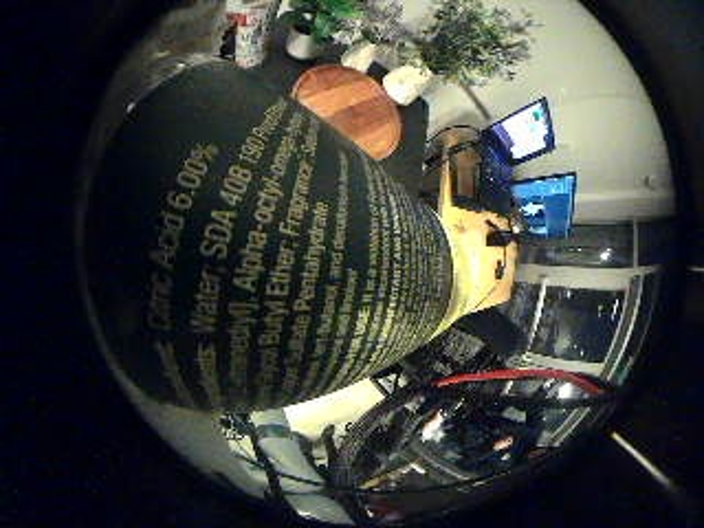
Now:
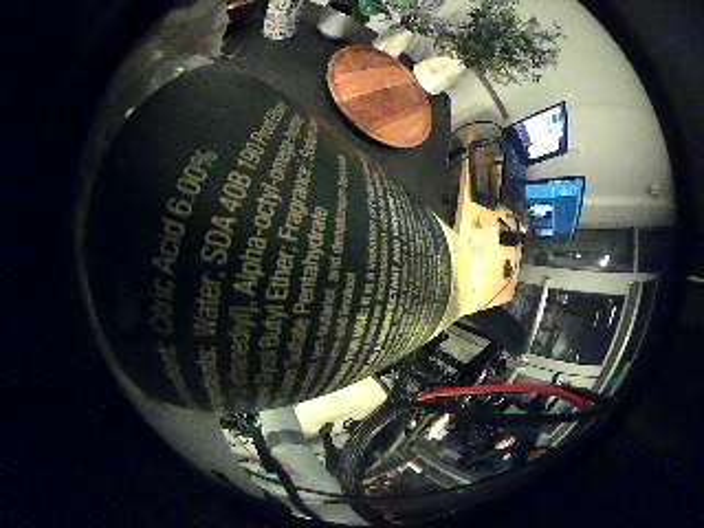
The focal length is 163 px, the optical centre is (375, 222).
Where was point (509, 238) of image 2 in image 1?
[499, 239]
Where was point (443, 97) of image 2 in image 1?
[420, 105]
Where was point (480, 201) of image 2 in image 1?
[462, 205]
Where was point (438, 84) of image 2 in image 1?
[408, 94]
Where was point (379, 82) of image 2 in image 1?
[344, 101]
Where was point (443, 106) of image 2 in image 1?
[420, 114]
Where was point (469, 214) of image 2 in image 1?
[451, 218]
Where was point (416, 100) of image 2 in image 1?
[384, 113]
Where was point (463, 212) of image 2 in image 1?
[444, 217]
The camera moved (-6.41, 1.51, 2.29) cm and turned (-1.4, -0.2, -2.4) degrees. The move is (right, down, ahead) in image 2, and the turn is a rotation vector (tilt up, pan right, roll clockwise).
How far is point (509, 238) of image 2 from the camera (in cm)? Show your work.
Match in image 1: (499, 239)
Lens distortion: too large to triangulate
Depth by eye ≈ 68.1 cm
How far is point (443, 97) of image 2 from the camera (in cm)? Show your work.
Match in image 1: (420, 105)
Lens distortion: too large to triangulate
Depth by eye ≈ 46.9 cm
